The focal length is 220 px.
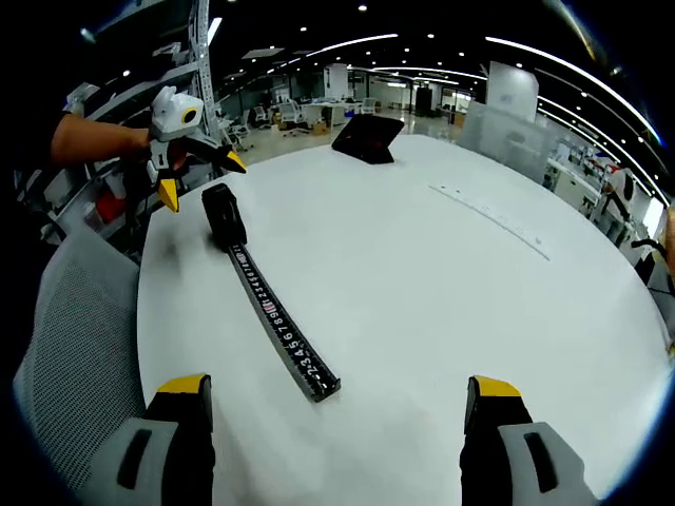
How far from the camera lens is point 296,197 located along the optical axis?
386 mm

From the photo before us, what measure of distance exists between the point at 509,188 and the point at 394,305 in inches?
20.33

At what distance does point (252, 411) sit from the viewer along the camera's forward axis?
14.5 centimetres

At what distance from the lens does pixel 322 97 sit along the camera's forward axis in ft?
14.71

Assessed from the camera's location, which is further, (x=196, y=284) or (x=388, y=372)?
(x=196, y=284)

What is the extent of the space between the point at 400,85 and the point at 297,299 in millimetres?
6550

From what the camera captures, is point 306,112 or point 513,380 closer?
point 513,380

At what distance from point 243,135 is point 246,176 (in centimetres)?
477.9

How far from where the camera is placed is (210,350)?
0.605 feet

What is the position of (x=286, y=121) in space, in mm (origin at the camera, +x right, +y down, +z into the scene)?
(-1166, -3184, 3971)

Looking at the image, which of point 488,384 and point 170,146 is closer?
point 488,384

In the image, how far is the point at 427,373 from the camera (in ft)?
0.54

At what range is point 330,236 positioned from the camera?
298mm

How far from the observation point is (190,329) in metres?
0.20

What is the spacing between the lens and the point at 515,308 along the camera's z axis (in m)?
0.20

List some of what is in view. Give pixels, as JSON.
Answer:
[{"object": "mesh chair", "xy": [74, 347]}]

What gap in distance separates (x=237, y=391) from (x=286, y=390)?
0.146ft

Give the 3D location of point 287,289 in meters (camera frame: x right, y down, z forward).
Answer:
(-0.057, 0.022, 0.237)
